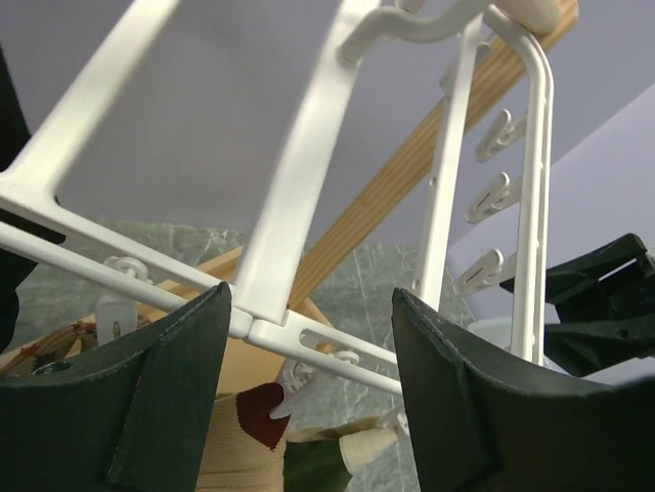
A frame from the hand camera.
With point (x=241, y=240) set to zero depth, point (x=508, y=211) sits at thirty centimetres.
Behind point (x=93, y=183), at a greater camera distance, sits point (x=357, y=398), by eleven centimetres.
Relative to the camera, point (x=72, y=130) sits at a depth of fourteen centimetres.
